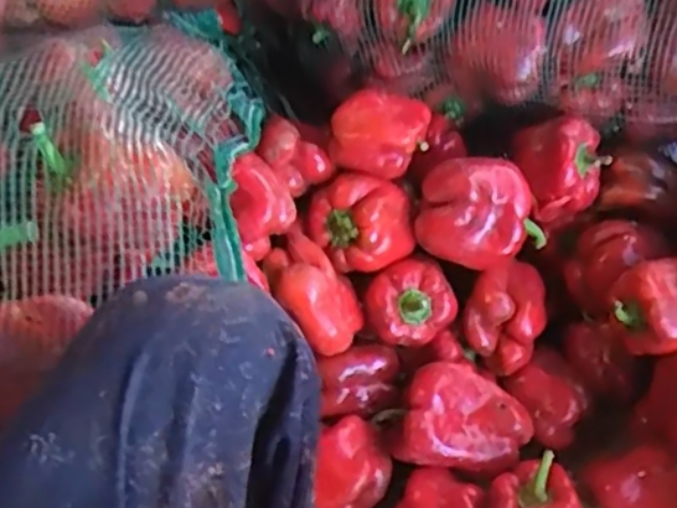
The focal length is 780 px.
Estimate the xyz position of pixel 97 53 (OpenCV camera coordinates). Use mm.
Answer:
(-187, -156, 646)

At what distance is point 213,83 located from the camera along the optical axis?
0.771 meters

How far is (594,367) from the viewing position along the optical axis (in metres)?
0.765

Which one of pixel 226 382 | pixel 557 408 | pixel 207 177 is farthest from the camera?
pixel 557 408

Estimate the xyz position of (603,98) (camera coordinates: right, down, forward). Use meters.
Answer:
(0.275, -0.161, 0.793)

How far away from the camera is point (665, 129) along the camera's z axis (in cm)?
79.7

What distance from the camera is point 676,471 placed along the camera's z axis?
25.95 inches

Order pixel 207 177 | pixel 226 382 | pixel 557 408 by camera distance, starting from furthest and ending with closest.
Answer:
pixel 557 408, pixel 207 177, pixel 226 382

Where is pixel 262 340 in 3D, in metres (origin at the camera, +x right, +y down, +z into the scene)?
(-0.037, 0.043, 0.387)

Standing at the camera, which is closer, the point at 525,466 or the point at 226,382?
the point at 226,382

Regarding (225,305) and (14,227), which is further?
(14,227)

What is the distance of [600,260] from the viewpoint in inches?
29.14

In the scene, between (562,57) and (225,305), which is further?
(562,57)

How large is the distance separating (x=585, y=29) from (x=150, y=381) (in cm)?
59.2

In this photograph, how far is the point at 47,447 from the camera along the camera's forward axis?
14.87 inches

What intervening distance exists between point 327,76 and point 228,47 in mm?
190

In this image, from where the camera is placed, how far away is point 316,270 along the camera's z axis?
0.719 m

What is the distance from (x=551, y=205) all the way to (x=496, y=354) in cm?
15.9

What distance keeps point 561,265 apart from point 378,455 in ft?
0.941

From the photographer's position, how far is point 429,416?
691 millimetres

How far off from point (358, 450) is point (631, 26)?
1.615 ft

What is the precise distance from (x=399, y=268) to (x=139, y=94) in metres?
0.276

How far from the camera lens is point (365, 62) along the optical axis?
88.6 cm
